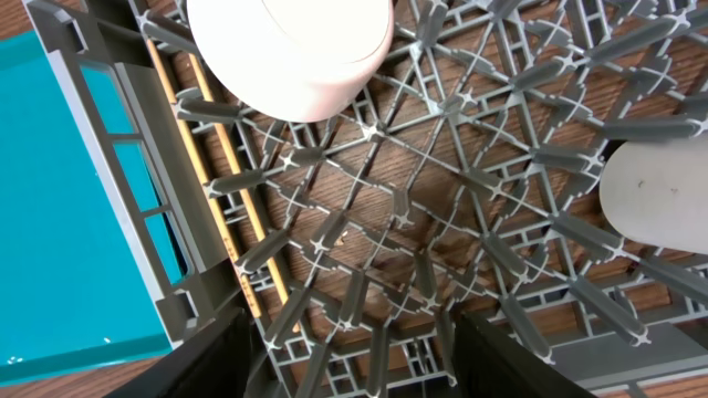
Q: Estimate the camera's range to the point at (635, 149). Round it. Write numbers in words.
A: Twenty-two centimetres.
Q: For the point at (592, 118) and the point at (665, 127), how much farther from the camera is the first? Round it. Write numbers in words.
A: Six centimetres.
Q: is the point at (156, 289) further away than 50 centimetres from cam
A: No.
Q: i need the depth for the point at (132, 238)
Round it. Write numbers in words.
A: Twenty-two centimetres.
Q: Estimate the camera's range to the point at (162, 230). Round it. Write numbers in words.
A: Thirty-two centimetres.
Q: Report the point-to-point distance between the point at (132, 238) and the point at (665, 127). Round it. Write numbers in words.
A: Thirty-two centimetres.
